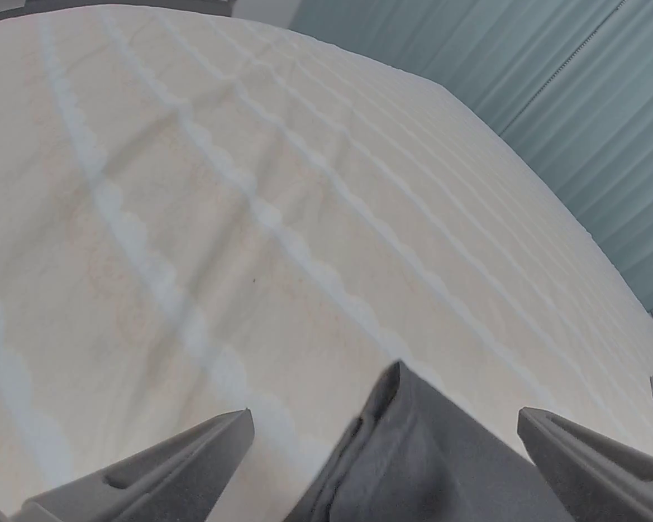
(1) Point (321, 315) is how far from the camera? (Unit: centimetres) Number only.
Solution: 15.6
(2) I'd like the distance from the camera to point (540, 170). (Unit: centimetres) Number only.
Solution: 117.2
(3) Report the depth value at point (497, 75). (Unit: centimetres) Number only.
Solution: 113.4
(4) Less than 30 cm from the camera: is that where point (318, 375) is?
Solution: yes
